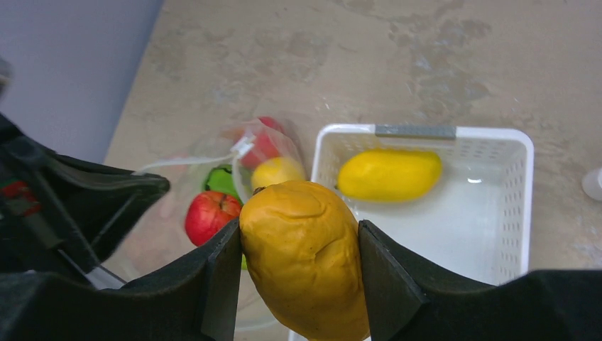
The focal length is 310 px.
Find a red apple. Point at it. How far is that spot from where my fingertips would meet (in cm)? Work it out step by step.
Where the fingertips would meet: at (302, 229), depth ≈ 14.8 cm
Red apple: at (214, 209), depth ≈ 35.0 cm
Ahead = object depth - fingertip depth = 35.0 - 14.8 = 20.2 cm
Right of the fingertips ≈ -10.3 cm
Down from the fingertips ≈ 1.3 cm
Distance = √(ahead² + right² + down²) = √(20.2² + (-10.3)² + 1.3²) = 22.7 cm
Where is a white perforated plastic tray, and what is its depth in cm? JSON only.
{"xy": [463, 226], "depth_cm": 35.7}
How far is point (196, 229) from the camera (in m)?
0.344
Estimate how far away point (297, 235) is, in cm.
11.8
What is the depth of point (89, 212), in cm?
19.6
